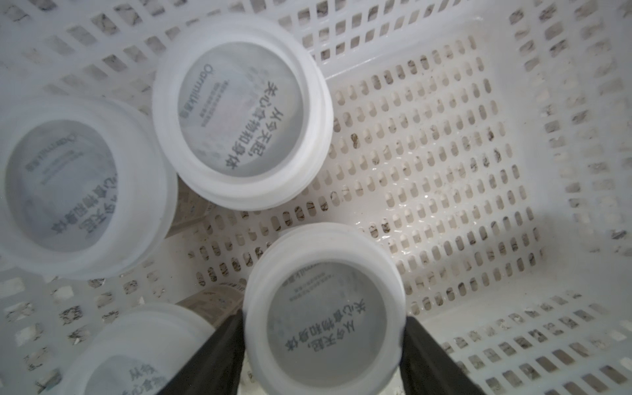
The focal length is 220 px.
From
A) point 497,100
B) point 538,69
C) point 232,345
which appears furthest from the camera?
point 497,100

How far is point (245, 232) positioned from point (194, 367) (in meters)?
0.102

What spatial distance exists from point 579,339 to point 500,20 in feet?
0.635

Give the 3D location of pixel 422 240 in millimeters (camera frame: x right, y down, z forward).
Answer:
(77, 27, 165)

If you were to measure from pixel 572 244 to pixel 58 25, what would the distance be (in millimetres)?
296

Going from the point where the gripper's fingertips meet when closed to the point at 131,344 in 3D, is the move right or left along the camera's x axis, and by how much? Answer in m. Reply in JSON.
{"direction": "left", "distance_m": 0.071}

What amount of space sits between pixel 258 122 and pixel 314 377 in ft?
0.305

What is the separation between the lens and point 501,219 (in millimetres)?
165

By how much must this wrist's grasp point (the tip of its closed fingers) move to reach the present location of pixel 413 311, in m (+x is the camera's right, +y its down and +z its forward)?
(0.071, 0.027, 0.071)

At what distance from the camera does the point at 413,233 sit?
6.57 inches

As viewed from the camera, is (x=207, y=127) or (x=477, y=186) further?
(x=477, y=186)

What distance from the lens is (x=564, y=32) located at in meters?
0.120

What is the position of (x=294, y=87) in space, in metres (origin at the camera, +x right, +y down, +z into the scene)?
(-0.009, -0.040, 0.083)

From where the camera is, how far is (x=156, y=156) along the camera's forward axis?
0.288 feet

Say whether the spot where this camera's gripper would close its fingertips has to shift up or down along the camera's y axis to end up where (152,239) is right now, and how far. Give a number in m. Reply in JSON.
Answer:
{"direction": "up", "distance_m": 0.036}

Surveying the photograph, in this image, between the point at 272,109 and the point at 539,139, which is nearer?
the point at 272,109

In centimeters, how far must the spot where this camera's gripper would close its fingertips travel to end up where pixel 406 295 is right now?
9.7

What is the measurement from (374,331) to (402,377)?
21mm

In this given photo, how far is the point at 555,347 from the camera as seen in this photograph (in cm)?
13.0

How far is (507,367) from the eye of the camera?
0.130 meters

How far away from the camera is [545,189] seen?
0.155 metres

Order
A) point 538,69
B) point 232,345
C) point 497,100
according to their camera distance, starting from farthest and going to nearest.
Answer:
point 497,100 > point 538,69 > point 232,345

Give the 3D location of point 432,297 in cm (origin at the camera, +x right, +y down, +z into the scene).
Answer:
(8.5, 6.8, 16.6)

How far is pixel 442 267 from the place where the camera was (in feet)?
0.550

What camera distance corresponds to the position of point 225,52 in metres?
0.082

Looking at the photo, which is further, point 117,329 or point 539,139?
point 539,139

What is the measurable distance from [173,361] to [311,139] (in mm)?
91
